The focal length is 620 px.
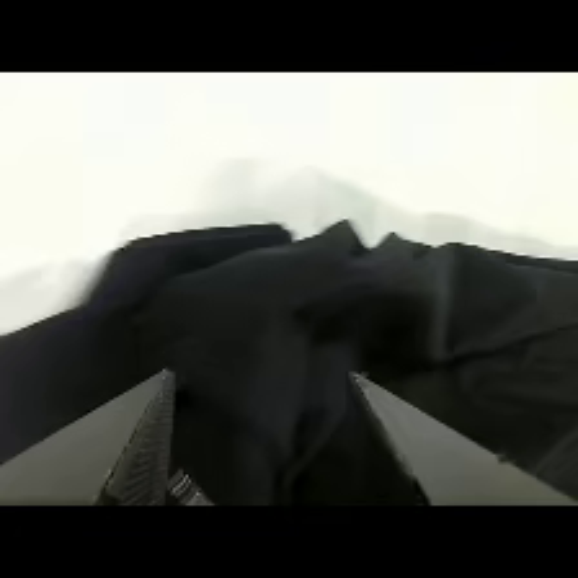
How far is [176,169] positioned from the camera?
0.280 metres

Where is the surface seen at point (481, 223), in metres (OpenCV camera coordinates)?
(0.132, -0.047, 0.387)

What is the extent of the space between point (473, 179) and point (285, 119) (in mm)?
137

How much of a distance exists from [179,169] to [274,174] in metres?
0.050

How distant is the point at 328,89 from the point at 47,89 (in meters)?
0.135

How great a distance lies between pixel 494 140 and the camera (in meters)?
0.374

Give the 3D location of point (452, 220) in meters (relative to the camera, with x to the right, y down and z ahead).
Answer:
(0.111, -0.047, 0.375)

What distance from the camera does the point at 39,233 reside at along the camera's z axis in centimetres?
25.7

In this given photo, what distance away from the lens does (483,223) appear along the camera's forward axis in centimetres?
38.8

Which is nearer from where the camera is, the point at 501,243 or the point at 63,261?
the point at 63,261

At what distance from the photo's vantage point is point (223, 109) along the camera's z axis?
11.19 inches

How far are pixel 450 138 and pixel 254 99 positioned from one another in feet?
0.425

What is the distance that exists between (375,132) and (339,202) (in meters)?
0.042

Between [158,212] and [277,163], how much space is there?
0.065 m

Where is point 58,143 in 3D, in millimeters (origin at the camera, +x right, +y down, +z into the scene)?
(-86, -64, 252)

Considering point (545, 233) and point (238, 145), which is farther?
point (545, 233)

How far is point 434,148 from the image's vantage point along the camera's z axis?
353mm

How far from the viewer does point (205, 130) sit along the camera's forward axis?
282 millimetres

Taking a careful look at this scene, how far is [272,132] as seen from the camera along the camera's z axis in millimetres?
299

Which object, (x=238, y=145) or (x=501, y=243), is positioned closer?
(x=238, y=145)

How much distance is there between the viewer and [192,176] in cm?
28.5
